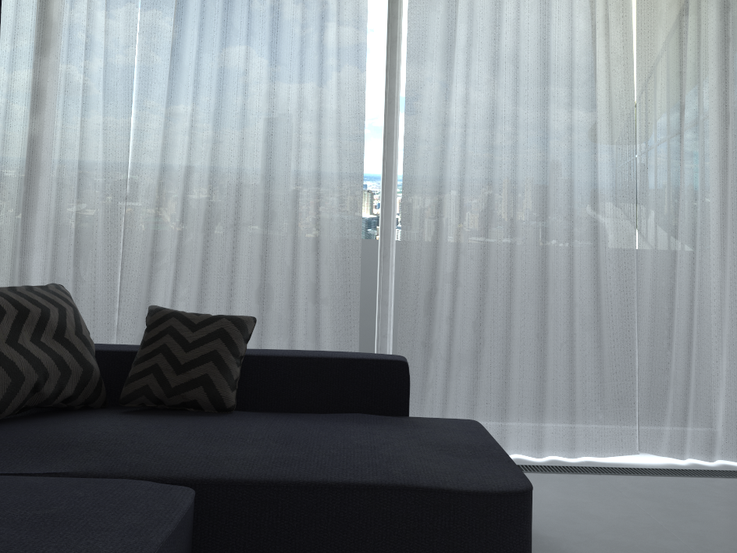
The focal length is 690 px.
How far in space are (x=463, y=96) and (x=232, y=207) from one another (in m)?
1.22

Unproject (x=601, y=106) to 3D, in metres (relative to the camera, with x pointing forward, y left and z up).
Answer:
(3.25, -1.12, 0.81)

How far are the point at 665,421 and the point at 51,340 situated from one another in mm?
2613

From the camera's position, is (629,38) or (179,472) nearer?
(179,472)

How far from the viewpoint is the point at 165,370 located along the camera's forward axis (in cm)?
241

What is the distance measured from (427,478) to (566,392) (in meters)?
1.60

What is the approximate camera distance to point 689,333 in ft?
10.6

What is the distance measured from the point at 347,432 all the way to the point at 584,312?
155 centimetres

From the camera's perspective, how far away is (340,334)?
10.7 feet

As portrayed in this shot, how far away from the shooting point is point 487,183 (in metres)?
3.18

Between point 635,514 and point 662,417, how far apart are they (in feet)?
2.71

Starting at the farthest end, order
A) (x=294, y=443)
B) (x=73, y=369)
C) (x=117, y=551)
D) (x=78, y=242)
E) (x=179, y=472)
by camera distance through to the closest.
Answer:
(x=78, y=242) > (x=73, y=369) > (x=294, y=443) > (x=179, y=472) > (x=117, y=551)

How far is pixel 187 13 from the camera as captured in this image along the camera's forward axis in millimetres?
3204

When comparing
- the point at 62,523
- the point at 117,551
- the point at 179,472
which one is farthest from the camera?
the point at 179,472

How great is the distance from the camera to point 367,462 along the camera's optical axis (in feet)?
6.24

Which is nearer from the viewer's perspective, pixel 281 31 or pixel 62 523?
pixel 62 523

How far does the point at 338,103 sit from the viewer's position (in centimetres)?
322

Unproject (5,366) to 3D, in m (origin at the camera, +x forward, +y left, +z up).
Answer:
(2.16, 1.11, -0.27)

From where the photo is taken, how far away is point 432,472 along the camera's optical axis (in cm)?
187

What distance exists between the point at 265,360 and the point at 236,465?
785 millimetres

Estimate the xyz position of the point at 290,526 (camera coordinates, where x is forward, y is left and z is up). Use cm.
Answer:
(176, 19, -61)

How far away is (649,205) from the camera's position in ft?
10.7

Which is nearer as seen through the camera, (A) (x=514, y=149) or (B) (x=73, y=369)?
(B) (x=73, y=369)
